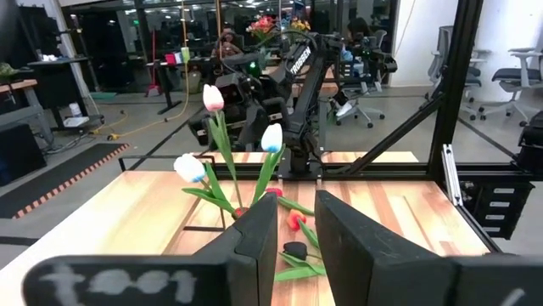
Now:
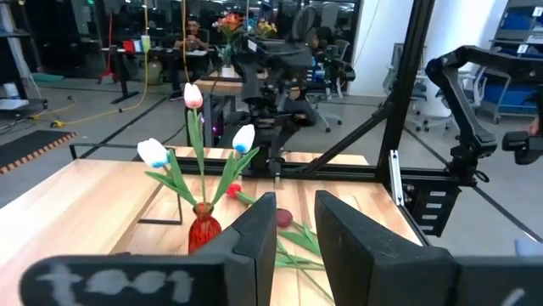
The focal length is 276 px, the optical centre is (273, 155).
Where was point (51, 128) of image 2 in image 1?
[108, 141]
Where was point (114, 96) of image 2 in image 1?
[160, 107]
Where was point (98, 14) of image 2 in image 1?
[143, 33]
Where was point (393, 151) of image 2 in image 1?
[446, 145]
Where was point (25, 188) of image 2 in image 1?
[89, 196]
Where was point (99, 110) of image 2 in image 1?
[148, 121]
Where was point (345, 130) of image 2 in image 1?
[390, 125]
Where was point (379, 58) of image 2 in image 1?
[423, 44]
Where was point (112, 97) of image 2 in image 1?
[158, 108]
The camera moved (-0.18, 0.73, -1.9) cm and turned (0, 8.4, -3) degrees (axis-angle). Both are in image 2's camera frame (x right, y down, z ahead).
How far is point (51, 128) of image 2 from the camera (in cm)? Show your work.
In image 1: (108, 141)
Lens distortion: small
Corrected for the turn = (108, 141) rotated by (0, -8.4, 3) degrees = (48, 129)
Disparity in x = 48 - 51 = -3 px, too small to triangulate
Depth ≈ 305.3 cm
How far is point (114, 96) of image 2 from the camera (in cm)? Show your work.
In image 1: (160, 107)
Lens distortion: small
Corrected for the turn = (160, 107) rotated by (0, -8.4, 3) degrees = (112, 96)
Disparity in x = 112 - 114 = -2 px, too small to triangulate
Depth ≈ 436.9 cm
